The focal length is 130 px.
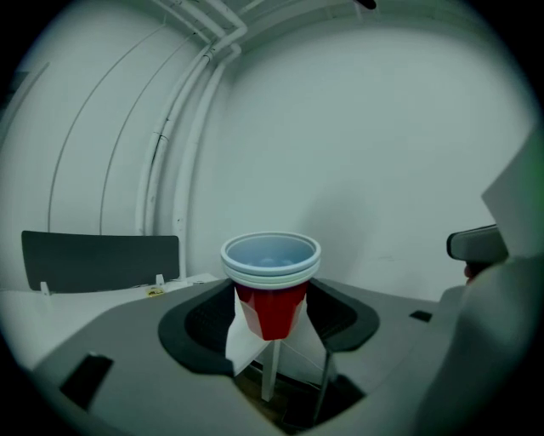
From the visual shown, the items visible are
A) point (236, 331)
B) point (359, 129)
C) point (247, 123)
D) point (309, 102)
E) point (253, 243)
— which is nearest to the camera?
point (253, 243)

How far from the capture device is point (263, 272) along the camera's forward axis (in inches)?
2.46

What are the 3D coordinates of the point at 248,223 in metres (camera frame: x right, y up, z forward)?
(-0.127, -0.034, 0.710)

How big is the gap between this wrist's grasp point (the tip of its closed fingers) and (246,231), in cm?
62.3

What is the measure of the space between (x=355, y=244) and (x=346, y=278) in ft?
0.457

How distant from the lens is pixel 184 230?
2.156 ft

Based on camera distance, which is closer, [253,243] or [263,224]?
[253,243]

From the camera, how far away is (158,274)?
0.484m

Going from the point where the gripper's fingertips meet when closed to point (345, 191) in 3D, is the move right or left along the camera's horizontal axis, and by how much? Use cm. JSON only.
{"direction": "right", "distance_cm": 29.1}

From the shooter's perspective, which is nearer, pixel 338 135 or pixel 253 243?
pixel 253 243

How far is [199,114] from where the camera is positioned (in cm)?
69.1

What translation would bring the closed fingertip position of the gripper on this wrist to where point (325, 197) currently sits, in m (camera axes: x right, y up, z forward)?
(0.221, 0.139, 0.402)

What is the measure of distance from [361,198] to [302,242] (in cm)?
47.9

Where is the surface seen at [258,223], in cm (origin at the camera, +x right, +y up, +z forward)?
(-6.6, -3.2, 67.6)

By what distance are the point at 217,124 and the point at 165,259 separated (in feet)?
3.506

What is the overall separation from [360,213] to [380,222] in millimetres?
83

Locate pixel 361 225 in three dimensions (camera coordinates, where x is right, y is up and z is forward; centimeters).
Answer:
(34.6, -3.0, 43.3)

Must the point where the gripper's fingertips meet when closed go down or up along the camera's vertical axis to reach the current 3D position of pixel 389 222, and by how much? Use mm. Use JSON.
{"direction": "up", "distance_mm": 34}

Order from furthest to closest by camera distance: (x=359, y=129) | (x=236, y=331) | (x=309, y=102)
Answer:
1. (x=309, y=102)
2. (x=359, y=129)
3. (x=236, y=331)

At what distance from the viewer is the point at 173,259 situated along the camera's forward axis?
560 mm

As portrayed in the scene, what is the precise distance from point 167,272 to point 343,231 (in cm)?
85.4

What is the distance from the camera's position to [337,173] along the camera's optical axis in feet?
1.616

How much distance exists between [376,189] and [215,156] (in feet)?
3.479

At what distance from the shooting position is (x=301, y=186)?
1.873 ft

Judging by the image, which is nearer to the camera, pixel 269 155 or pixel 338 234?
pixel 338 234

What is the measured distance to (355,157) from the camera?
453mm

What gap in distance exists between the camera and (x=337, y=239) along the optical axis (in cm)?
47.6
